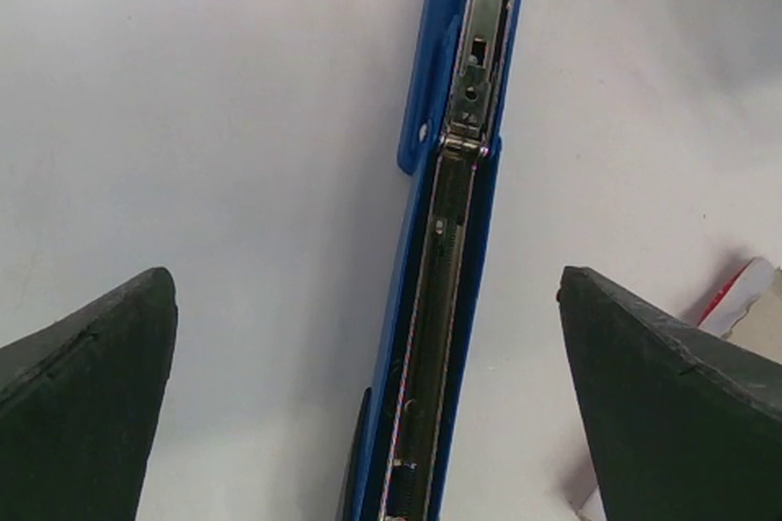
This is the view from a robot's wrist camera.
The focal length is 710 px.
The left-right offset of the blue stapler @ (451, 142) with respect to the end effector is 25 mm right.
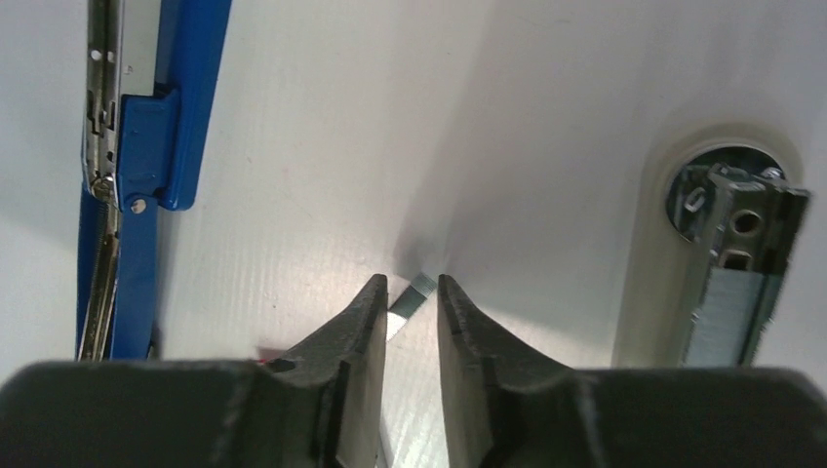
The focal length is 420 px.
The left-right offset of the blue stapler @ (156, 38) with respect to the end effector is 89 mm left.
